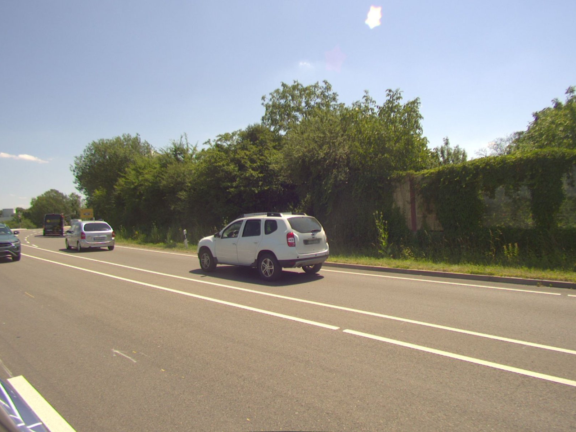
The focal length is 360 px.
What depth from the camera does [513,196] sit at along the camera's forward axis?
1090 cm

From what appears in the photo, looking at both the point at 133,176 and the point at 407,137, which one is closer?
the point at 407,137

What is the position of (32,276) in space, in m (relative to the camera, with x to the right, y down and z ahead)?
(-7.13, 1.65, 10.08)

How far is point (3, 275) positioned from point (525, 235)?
49.6 feet

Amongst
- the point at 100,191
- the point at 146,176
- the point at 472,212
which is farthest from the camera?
the point at 100,191

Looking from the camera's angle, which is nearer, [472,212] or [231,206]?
[472,212]

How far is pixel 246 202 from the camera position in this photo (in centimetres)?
2299

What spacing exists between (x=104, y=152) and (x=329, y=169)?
35.0 metres

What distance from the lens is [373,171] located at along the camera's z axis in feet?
45.9

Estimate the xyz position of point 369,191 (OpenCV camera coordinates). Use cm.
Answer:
(324, -93, 1423)

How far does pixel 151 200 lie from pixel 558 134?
101 feet

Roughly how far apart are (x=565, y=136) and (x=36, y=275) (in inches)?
1188

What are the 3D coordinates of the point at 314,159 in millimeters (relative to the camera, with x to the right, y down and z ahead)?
(1214, -2537, 16618)

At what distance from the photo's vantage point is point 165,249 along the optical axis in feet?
62.9

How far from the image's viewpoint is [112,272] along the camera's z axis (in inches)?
420

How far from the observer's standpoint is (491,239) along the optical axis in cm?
1100

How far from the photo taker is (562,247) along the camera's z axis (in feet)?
31.3

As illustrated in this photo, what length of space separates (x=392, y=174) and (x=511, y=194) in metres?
3.90

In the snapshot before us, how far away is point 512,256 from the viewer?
10.2m

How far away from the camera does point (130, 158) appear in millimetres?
42439

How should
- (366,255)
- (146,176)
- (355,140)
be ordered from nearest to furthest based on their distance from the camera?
1. (366,255)
2. (355,140)
3. (146,176)

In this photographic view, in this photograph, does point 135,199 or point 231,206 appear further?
point 135,199

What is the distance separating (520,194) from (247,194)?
47.9 feet
